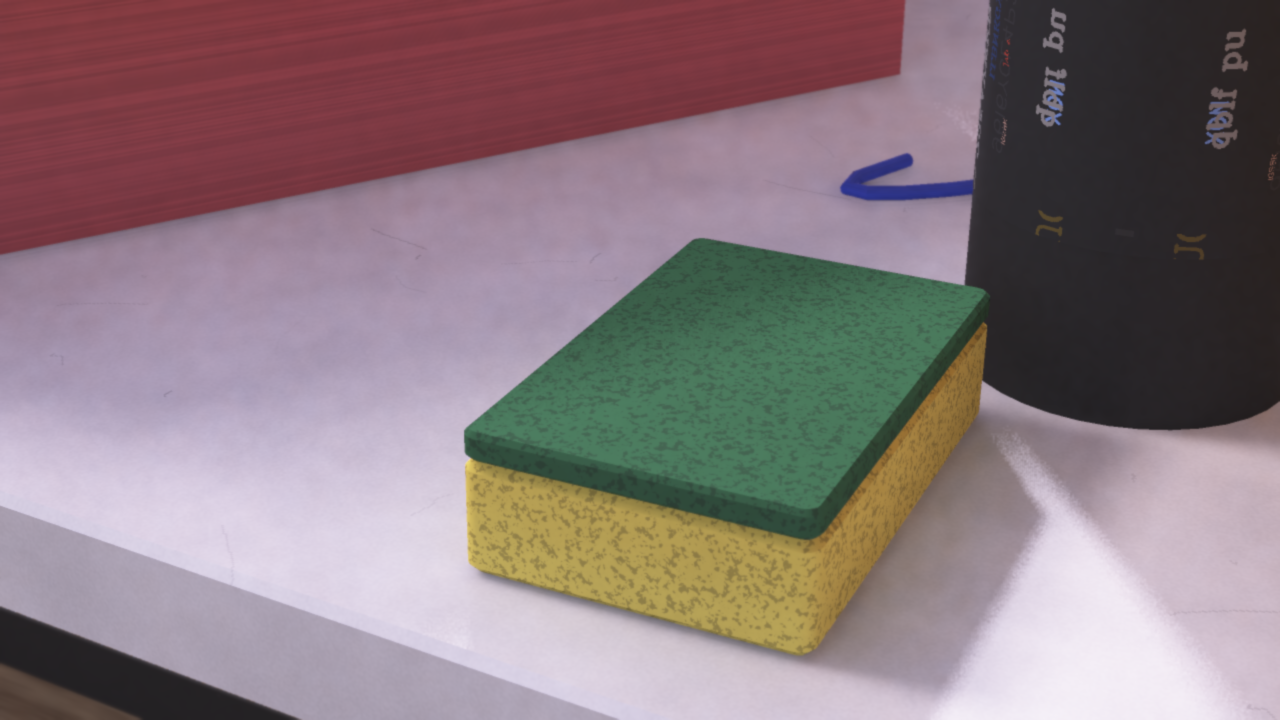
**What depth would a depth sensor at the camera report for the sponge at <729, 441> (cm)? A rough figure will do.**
35

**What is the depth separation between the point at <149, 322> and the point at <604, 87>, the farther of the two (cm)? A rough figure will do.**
12

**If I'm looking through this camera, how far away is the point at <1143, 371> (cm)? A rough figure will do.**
41

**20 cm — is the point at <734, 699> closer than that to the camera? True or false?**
False

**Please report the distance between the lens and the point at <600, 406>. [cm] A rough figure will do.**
36

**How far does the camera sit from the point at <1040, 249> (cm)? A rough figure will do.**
41

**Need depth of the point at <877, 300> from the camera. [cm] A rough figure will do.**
41

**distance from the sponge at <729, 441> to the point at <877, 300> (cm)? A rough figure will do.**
7

